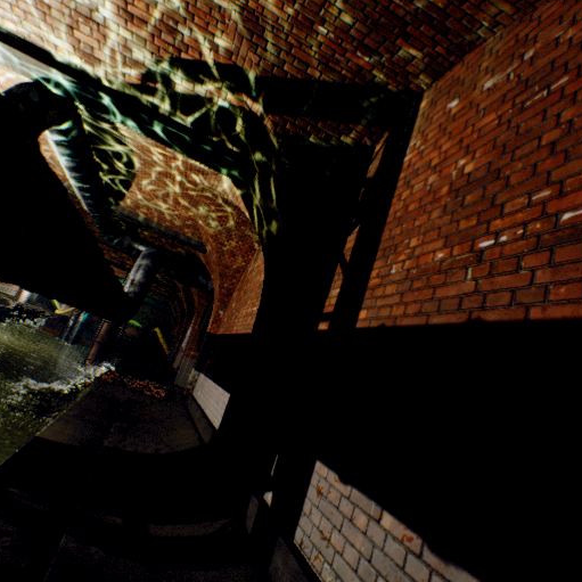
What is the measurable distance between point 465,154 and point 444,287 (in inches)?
41.2

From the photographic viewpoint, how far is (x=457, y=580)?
61.0 inches

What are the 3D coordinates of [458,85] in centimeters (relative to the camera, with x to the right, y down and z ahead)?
(140, -173, 307)

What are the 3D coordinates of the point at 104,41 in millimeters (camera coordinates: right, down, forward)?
(-2180, -2913, 3954)

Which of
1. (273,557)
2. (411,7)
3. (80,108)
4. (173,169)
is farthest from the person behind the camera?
(173,169)

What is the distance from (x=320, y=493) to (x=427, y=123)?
3171mm

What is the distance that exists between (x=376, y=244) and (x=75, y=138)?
5428 millimetres

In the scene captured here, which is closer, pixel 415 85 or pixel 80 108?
pixel 415 85

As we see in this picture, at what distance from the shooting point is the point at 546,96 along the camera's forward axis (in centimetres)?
212

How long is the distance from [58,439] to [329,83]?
5.55m

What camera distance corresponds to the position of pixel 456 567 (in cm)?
157

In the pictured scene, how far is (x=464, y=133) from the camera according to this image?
2.72 meters

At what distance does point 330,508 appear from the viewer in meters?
2.44

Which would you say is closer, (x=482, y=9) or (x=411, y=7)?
(x=482, y=9)

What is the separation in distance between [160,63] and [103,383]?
7.43 m

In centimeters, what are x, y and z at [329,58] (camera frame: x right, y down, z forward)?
(38, -233, 355)

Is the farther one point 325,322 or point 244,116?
point 244,116

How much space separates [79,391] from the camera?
62.5 feet

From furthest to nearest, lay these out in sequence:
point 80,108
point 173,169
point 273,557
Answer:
point 173,169 → point 80,108 → point 273,557

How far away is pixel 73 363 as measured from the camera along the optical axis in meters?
31.9

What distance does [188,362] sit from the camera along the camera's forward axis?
527 inches

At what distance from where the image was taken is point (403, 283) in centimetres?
268

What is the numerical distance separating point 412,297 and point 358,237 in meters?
1.35
